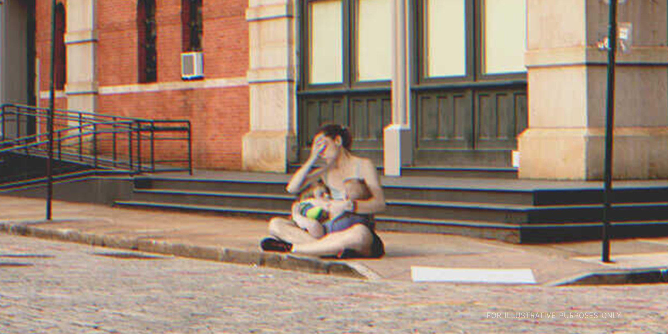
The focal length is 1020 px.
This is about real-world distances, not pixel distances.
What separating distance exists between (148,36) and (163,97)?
1510mm

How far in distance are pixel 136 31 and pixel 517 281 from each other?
1413 centimetres

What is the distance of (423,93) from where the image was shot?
16.4 m

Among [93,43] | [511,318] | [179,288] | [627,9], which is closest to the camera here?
[511,318]

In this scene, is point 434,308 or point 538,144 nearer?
point 434,308

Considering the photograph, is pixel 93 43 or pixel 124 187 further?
pixel 93 43

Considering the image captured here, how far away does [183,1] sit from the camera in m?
20.4

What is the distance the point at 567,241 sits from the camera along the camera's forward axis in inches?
468

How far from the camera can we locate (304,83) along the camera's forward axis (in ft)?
60.4

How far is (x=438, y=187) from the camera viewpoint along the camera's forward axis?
515 inches

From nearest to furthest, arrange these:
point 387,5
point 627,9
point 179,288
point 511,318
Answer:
point 511,318 < point 179,288 < point 627,9 < point 387,5

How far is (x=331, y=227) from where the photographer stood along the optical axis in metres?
10.1

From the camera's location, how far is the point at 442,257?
33.8 feet

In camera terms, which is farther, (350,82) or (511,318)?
(350,82)

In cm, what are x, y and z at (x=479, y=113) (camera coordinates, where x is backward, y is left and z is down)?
(-1570, -224, -82)

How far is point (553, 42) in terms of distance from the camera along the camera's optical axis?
14234 mm

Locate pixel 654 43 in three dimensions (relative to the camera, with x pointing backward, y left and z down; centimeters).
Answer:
(-1435, -452, -175)

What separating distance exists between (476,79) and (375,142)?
2.37 m

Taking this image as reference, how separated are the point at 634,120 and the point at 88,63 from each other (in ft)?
41.0

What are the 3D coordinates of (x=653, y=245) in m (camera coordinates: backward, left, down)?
(-11.45, -3.60, 0.89)

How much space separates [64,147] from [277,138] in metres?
5.98

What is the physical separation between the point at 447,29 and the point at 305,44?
323 cm

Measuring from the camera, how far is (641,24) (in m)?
14.3
